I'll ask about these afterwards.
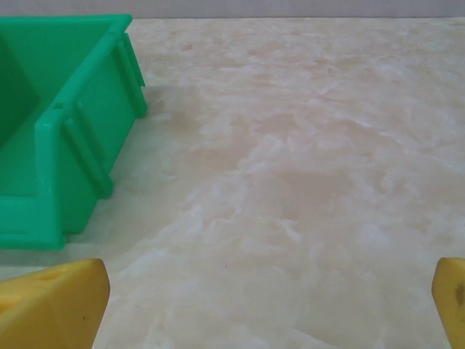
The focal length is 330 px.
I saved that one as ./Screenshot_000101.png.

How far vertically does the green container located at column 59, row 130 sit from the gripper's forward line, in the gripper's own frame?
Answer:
Up 0.7 centimetres
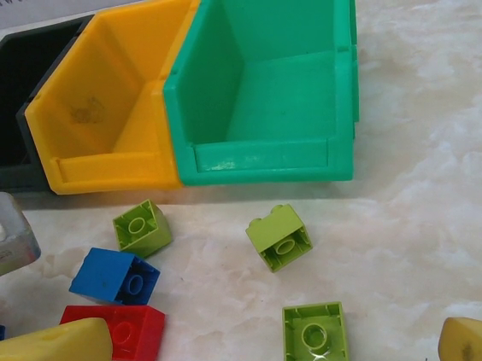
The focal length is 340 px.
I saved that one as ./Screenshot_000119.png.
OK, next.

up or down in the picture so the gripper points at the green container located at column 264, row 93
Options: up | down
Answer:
up
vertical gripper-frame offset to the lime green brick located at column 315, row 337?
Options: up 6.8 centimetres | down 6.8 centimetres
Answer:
down 6.8 centimetres
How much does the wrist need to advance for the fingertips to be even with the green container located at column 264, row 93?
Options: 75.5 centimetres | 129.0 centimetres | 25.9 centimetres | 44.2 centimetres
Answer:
25.9 centimetres
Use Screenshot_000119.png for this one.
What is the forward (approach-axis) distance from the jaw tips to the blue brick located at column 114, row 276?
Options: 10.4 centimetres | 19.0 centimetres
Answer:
10.4 centimetres
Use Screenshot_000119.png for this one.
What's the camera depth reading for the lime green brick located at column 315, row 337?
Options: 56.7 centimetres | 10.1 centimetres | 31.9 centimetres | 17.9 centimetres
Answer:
17.9 centimetres
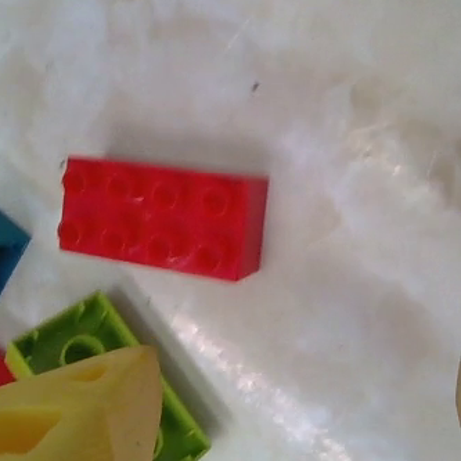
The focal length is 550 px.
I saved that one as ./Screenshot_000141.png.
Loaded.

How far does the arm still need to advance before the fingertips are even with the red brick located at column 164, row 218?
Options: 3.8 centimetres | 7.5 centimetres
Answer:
7.5 centimetres
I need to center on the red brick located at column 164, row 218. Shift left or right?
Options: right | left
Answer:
left
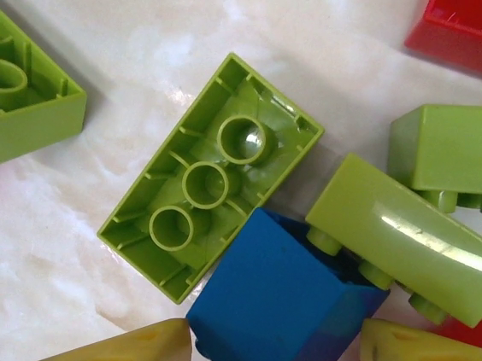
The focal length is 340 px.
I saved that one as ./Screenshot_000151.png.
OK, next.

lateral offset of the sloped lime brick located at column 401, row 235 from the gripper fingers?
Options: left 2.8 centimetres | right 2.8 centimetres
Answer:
right 2.8 centimetres
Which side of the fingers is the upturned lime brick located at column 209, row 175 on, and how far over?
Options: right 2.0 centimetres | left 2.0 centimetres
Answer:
left 2.0 centimetres
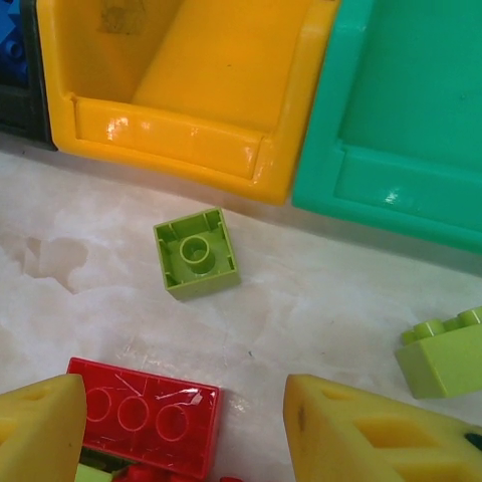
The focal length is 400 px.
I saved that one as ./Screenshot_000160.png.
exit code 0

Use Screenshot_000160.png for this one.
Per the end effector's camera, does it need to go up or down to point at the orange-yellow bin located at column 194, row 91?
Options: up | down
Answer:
up
